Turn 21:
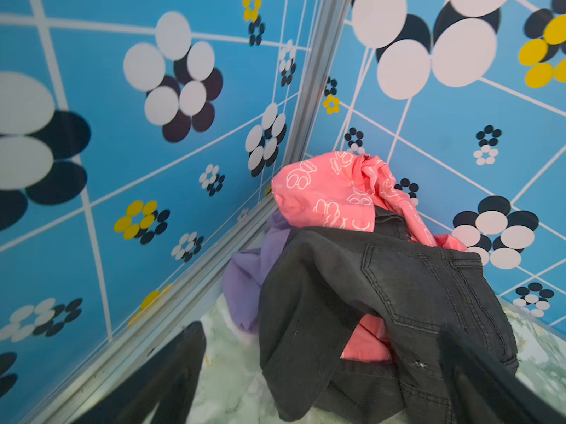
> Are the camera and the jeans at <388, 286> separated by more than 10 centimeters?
yes
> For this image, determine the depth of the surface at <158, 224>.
32.4 centimeters
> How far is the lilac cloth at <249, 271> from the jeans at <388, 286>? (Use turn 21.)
20.9 centimeters
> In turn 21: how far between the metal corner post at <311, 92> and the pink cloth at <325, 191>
21.2 centimeters
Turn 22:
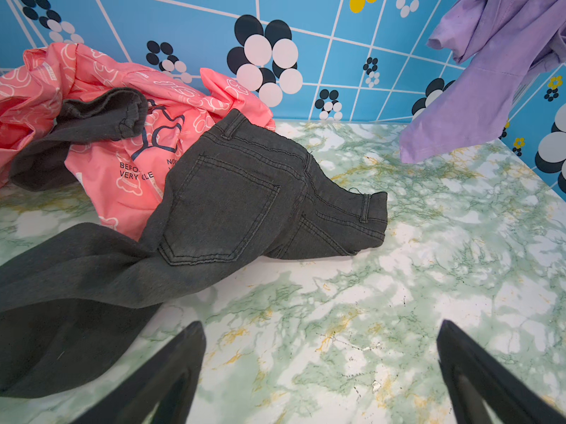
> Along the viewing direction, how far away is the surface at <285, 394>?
27.0 centimeters
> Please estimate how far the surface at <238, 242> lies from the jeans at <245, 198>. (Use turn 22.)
6.2 centimeters
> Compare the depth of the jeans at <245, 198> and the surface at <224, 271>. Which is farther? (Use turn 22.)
the jeans at <245, 198>
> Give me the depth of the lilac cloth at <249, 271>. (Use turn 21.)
38.4 centimeters
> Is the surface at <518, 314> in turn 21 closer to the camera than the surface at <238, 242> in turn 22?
no
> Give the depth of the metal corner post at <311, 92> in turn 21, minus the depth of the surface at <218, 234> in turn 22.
17.2 centimeters
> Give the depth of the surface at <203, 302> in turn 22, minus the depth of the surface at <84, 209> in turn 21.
8.9 centimeters
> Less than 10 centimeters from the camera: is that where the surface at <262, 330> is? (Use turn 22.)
no
